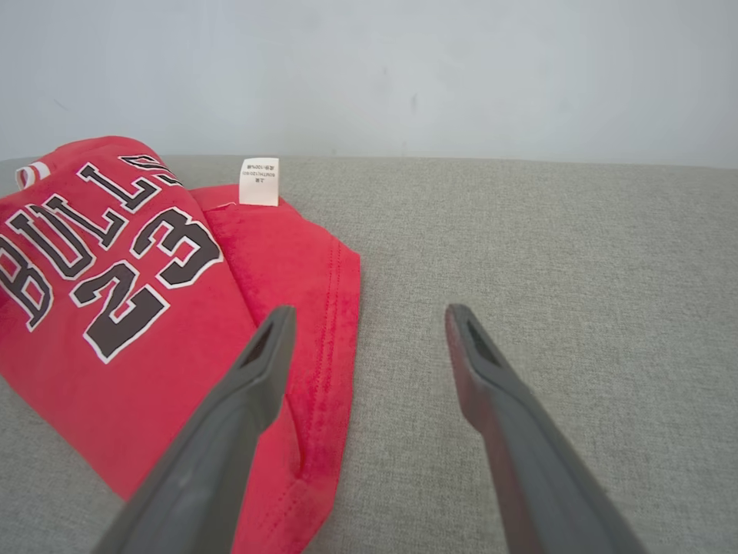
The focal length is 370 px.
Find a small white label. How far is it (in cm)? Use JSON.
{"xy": [261, 168], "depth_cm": 23.7}
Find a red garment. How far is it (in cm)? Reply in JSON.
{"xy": [84, 279], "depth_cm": 22.5}
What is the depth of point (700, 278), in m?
0.212
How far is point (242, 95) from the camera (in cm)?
48.3
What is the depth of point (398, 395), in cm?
17.7
